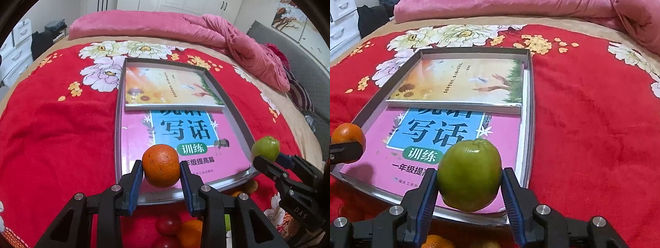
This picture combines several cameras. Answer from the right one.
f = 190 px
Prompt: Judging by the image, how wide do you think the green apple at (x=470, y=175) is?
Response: Around 3.7 cm.

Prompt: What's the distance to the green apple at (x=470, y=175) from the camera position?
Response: Around 9.7 cm.

